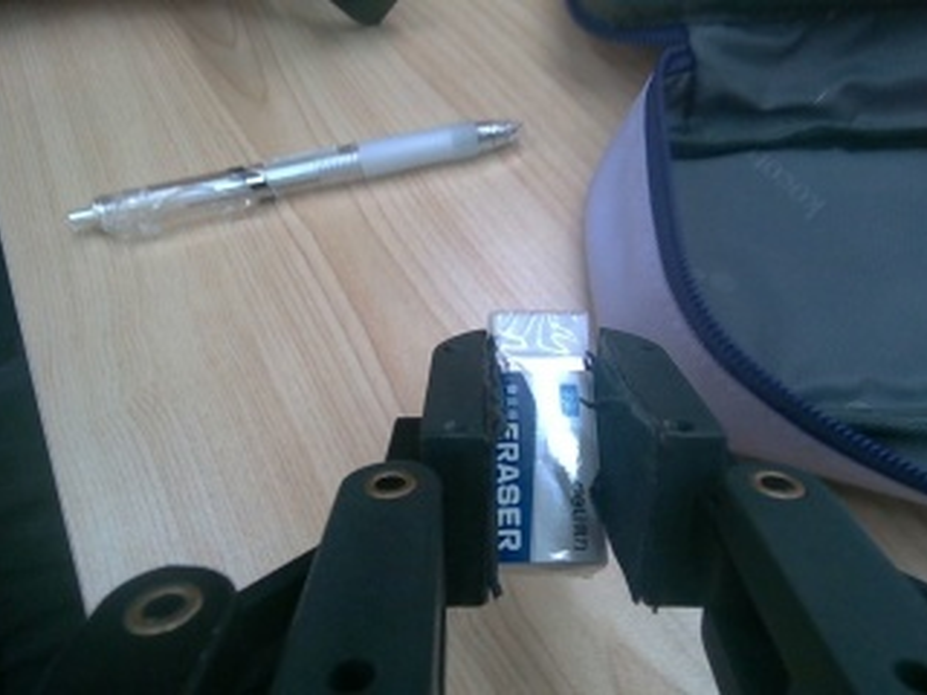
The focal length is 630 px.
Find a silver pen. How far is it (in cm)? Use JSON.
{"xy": [143, 209], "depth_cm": 19.7}
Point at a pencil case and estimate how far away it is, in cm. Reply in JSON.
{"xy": [824, 195], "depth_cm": 18.1}
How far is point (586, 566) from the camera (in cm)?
9.0
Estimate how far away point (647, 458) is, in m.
0.076
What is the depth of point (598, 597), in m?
0.138
